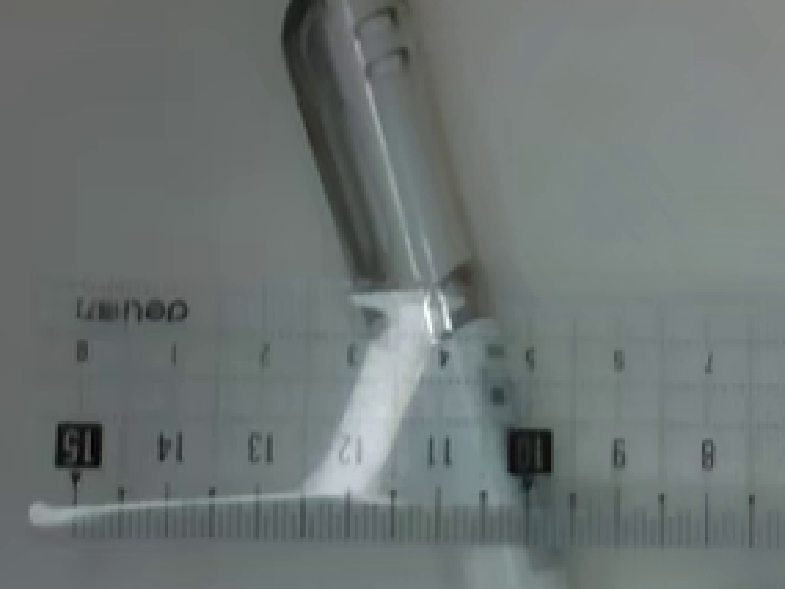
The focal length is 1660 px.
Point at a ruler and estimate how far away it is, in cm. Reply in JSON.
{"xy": [202, 411], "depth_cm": 19.7}
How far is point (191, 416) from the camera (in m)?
0.197
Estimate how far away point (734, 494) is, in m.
0.192
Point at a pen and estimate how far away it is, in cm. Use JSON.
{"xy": [356, 61], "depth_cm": 19.5}
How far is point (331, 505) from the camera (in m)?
0.195
